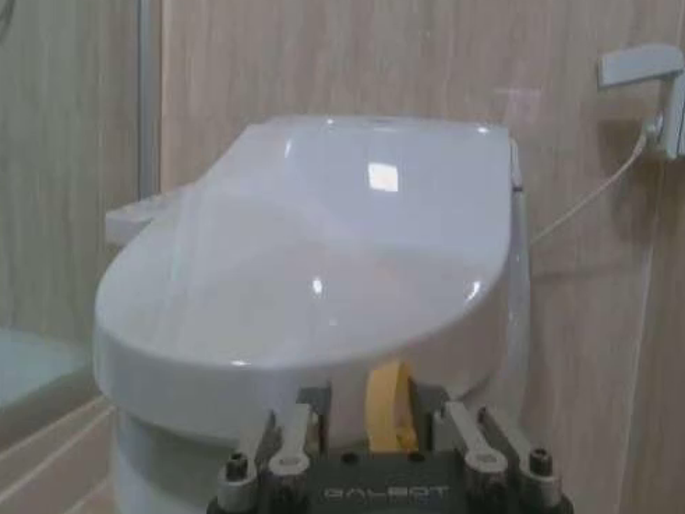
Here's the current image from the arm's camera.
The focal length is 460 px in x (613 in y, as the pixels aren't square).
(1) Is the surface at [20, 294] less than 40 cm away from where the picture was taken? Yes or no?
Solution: no
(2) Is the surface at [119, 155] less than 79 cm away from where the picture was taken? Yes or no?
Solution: no
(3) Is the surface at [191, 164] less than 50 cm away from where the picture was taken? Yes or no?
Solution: no
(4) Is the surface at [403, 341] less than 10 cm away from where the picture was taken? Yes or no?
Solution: no
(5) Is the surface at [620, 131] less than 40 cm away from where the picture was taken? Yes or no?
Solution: no
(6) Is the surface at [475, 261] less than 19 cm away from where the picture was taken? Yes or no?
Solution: no
